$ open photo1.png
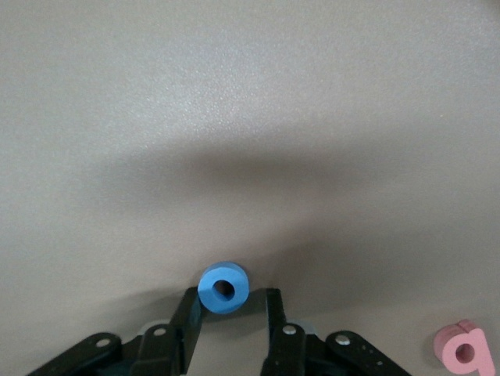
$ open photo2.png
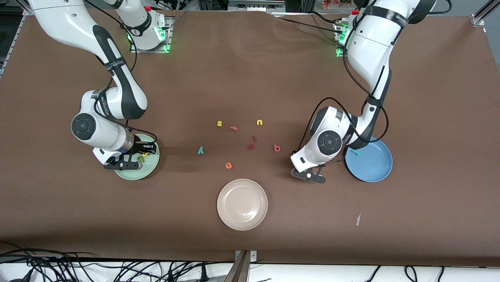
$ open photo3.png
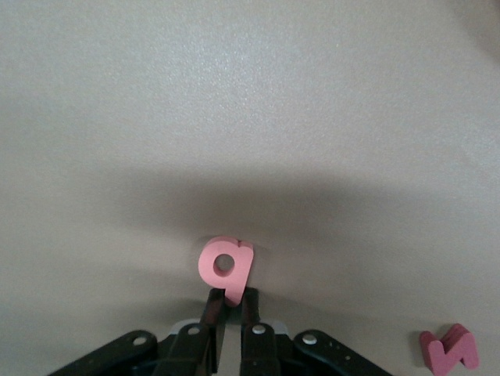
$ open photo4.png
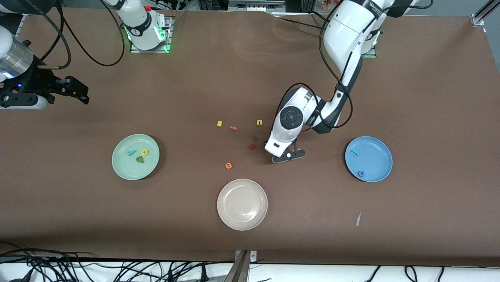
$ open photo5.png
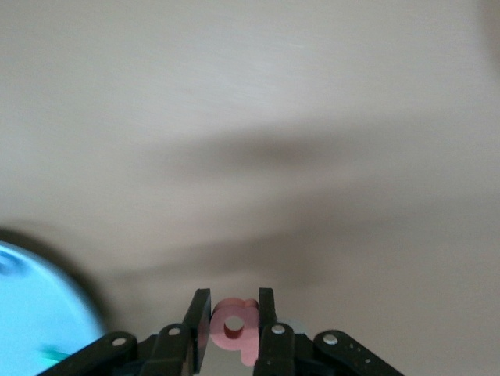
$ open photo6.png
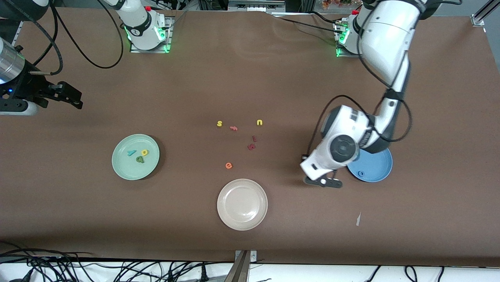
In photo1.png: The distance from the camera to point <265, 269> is 6.1 inches.
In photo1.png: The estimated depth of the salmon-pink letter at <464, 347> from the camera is 6.5 inches.
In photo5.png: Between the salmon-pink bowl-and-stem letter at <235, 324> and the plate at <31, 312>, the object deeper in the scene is the plate.
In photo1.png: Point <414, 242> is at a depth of 6.2 inches.
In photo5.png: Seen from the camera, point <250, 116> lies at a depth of 8.5 inches.
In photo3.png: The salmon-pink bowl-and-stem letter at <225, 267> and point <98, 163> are 3.2 inches apart.
